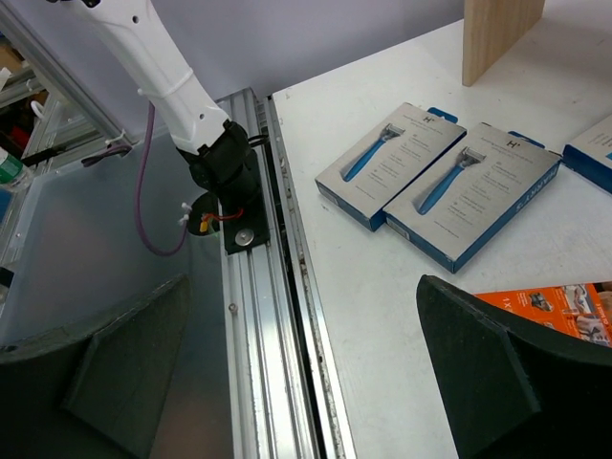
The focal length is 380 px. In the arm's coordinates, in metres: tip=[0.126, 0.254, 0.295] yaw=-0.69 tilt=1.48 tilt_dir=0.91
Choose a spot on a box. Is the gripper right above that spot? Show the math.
Box: at (385, 162)
Spot straight below the gripper: (388, 404)
Offset right in the image ≈ 0.037 m
Offset up in the image ≈ 0.296 m
Image right, in the arm's axes = (cos(yaw), sin(yaw)) = (cos(-0.69), sin(-0.69)) = (0.771, -0.637)
Image up, in the arm's axes = (-sin(yaw), cos(yaw)) = (0.637, 0.771)
Move = offset right · image right + offset up · image up = 0.037 · (0.771, -0.637) + 0.296 · (0.637, 0.771) = (0.217, 0.205) m
Goal = tip + move = (0.126, 0.254) + (0.217, 0.205) = (0.343, 0.459) m
Length of the move = √(0.217² + 0.205²) = 0.299 m
Lined up (within 0.02 m)? 0.299 ≥ 0.02, so no
